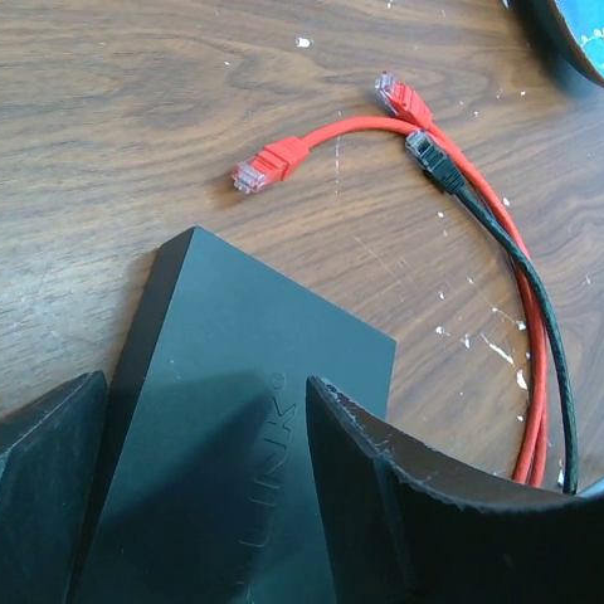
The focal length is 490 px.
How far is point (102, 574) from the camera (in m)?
0.120
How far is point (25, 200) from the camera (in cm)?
15.0
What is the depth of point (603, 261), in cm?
40.4
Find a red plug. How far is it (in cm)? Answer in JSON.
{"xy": [278, 160], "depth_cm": 19.2}
